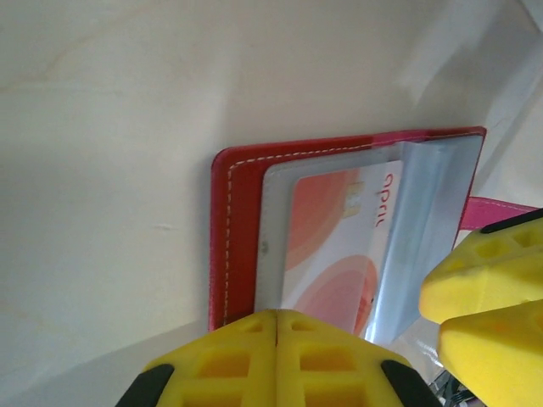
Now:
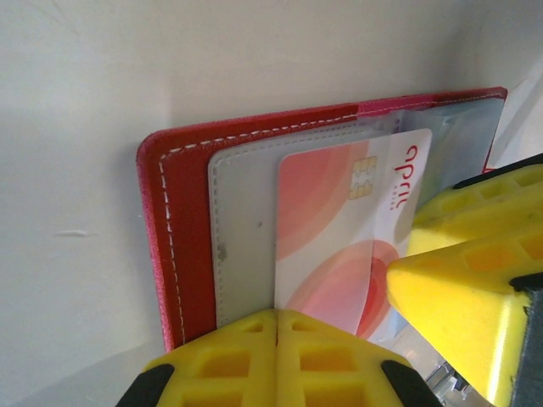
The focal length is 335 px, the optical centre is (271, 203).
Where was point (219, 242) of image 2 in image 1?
[264, 238]
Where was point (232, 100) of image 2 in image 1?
[281, 129]
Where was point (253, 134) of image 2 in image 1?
[294, 155]
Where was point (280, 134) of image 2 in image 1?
[313, 156]
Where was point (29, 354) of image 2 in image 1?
[117, 320]
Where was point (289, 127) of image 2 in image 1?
[321, 151]
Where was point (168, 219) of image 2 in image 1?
[228, 217]
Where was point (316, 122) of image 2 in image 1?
[341, 149]
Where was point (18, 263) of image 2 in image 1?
[123, 245]
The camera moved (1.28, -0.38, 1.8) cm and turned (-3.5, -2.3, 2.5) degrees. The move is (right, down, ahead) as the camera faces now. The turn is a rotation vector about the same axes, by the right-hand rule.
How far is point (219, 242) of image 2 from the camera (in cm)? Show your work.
In image 1: (264, 238)
Lens distortion: small
With the camera's turn undone = (264, 238) rotated by (3.5, 2.3, -2.5) degrees = (279, 217)
Disparity in x = 279 - 219 = 60 px
Pixels from centre = 279 - 271 = 8 px
Depth = (focal length * move right - pixels from centre * move ahead) / disparity = (335 * 1.28 - 8 * 1.8) / 60 = (428.8 - 14.4) / 60 = 414.4 / 60 = 6.9 cm
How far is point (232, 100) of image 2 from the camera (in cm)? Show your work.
In image 1: (281, 129)
Lens distortion: small
With the camera's turn undone = (281, 129) rotated by (3.5, 2.3, -2.5) degrees = (291, 106)
Disparity in x = 291 - 232 = 59 px
Pixels from centre = 291 - 271 = 20 px
Depth = (focal length * move right - pixels from centre * move ahead) / disparity = (335 * 1.28 - 20 * 1.8) / 59 = (428.8 - 36) / 59 = 392.8 / 59 = 6.7 cm
